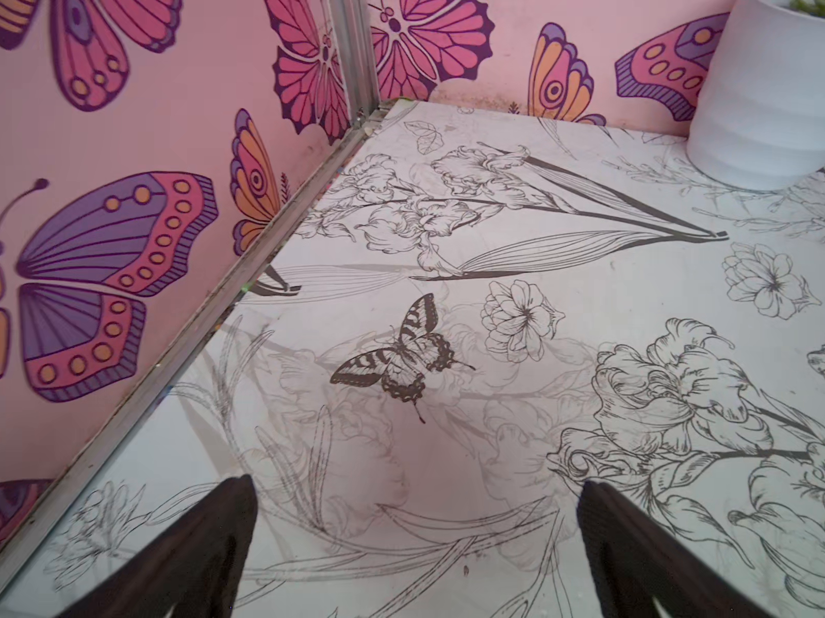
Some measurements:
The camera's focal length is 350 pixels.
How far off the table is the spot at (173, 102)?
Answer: 94 millimetres
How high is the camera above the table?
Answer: 207 millimetres
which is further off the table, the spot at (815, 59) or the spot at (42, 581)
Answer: The spot at (815, 59)
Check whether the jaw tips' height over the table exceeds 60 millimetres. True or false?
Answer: True
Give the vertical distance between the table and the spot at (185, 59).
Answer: 112 millimetres
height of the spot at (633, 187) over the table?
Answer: 0 millimetres
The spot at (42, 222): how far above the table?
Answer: 84 millimetres
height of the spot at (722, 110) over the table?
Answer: 54 millimetres
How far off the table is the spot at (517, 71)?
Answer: 26 millimetres
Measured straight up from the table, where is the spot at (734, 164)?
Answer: 21 millimetres
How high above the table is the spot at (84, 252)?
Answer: 55 millimetres
